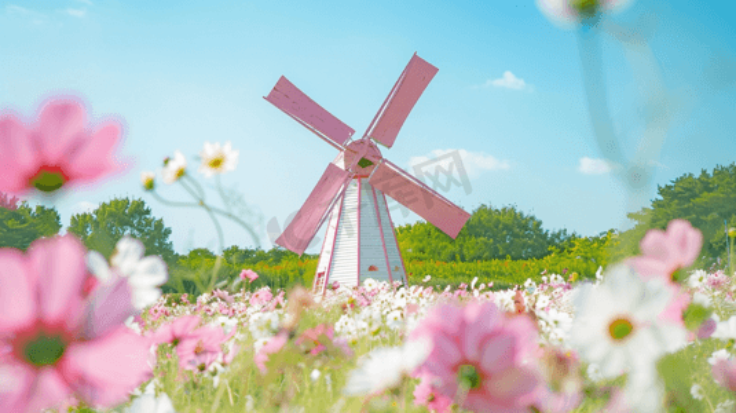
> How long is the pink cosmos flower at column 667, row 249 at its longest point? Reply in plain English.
around 0.063 metres
